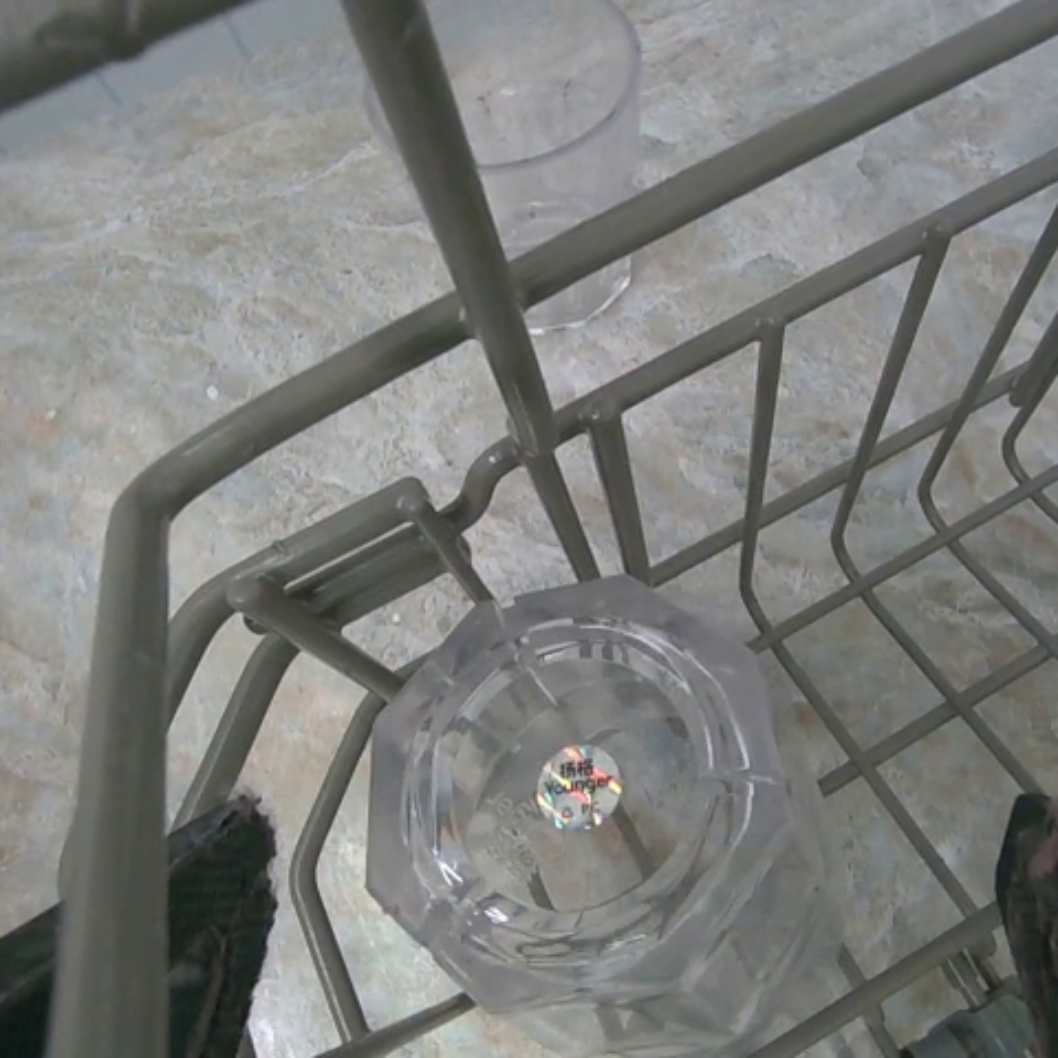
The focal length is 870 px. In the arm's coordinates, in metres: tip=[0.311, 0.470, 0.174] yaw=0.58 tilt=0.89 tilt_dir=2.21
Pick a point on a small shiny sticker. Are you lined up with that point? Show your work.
Small shiny sticker: at (578, 787)
Spot straight below the gripper: (649, 864)
Gap right in the image: about -0.011 m
Gap up in the image: about 0.011 m
Image right, in the arm's axes = (cos(yaw), sin(yaw)) = (cos(0.58), sin(0.58)) = (0.836, 0.548)
Image up, in the arm's axes = (-sin(yaw), cos(yaw)) = (-0.548, 0.836)
Move = gap right * image right + gap up * image up = -0.011 * (0.836, 0.548) + 0.011 * (-0.548, 0.836) = (-0.015, 0.003) m
Target = tip + move = (0.311, 0.470) + (-0.015, 0.003) = (0.296, 0.473) m
Distance to move = sqrt((-0.015)^2 + 0.003^2) = 0.015 m
Lined up (within 0.02 m)? 0.015 < 0.02, so yes
